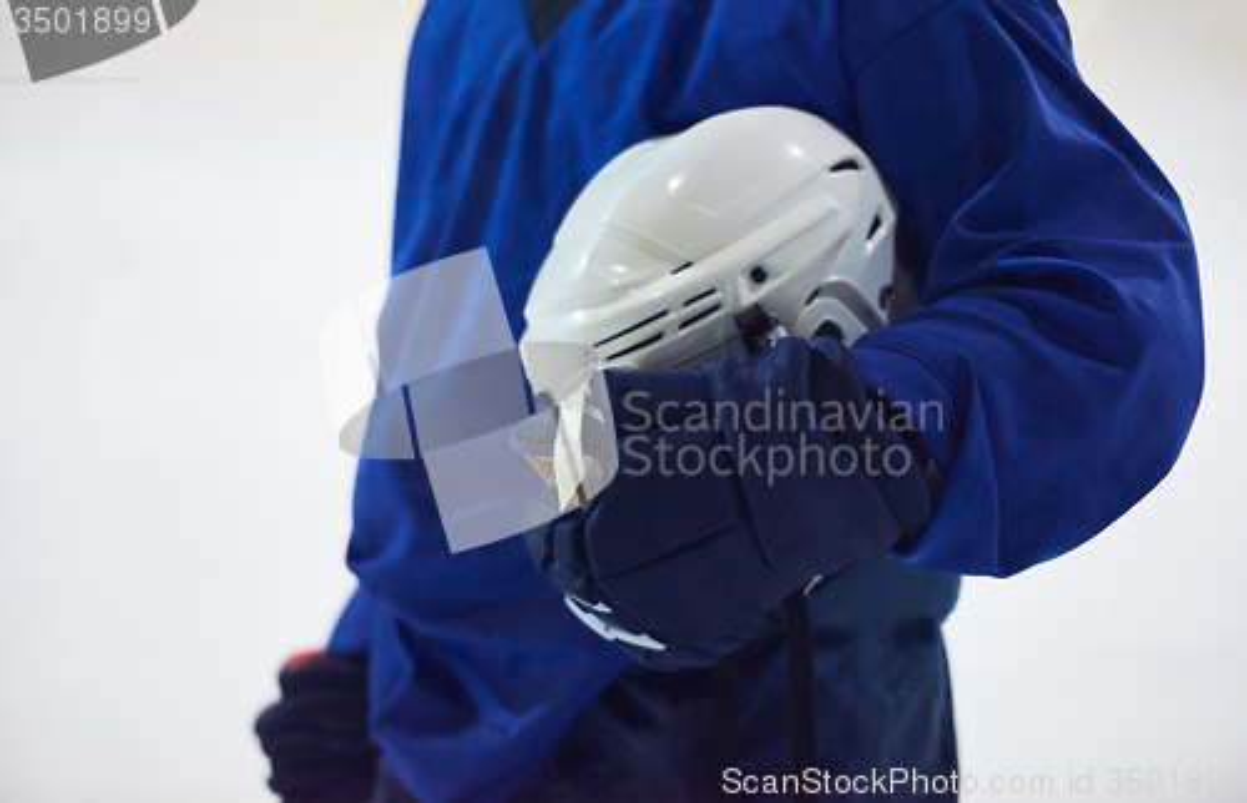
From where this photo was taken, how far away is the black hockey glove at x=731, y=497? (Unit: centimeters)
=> The camera's distance to the black hockey glove at x=731, y=497 comes out to 96.5 centimetres.
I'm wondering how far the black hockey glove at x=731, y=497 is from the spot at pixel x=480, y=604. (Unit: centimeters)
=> Taking depth into account, the spot at pixel x=480, y=604 and the black hockey glove at x=731, y=497 are 45.6 centimetres apart.
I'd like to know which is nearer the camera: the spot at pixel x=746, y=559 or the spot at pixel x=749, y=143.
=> Between the spot at pixel x=746, y=559 and the spot at pixel x=749, y=143, the one more in the foreground is the spot at pixel x=746, y=559.
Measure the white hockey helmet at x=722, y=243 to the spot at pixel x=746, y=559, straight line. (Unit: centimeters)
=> The vector from the white hockey helmet at x=722, y=243 to the spot at pixel x=746, y=559 has a length of 27.5 centimetres.
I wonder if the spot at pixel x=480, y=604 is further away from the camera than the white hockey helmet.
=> yes
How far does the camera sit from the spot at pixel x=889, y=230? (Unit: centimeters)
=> The scene depth at the spot at pixel x=889, y=230 is 119.1 centimetres.
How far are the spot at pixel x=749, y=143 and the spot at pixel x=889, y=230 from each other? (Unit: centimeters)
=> Straight-line distance, the spot at pixel x=749, y=143 to the spot at pixel x=889, y=230: 13.6 centimetres.
